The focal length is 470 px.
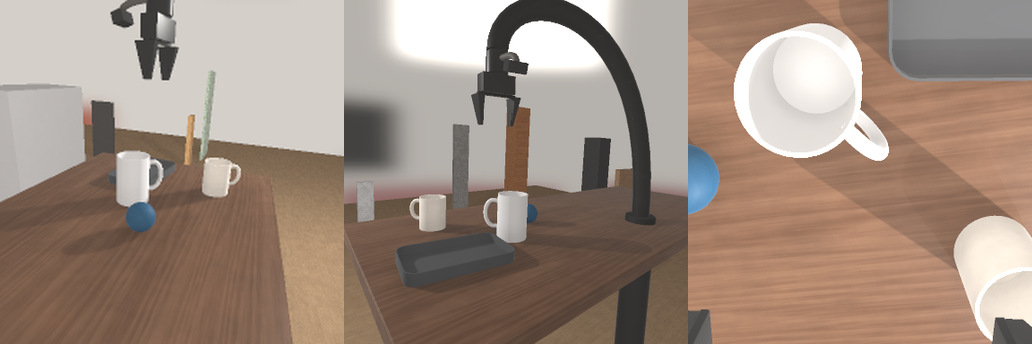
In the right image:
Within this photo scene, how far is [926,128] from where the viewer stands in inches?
15.14

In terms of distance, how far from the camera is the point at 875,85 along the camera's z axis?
373 mm

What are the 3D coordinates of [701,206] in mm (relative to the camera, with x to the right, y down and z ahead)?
(-124, 27, 364)

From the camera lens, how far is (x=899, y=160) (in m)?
0.39

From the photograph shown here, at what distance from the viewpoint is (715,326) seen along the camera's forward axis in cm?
45.2

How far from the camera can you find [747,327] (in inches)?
17.81

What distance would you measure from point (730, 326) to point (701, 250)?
0.08m

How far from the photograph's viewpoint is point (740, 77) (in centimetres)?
26.2

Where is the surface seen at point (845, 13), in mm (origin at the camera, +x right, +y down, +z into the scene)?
(-11, -121, 355)

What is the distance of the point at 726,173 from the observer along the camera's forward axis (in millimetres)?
399

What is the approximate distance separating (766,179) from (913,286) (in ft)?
0.54

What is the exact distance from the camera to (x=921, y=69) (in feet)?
1.20

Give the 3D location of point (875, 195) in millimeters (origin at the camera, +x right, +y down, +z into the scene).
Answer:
(13, 20, 405)

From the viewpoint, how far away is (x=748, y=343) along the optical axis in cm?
45.8
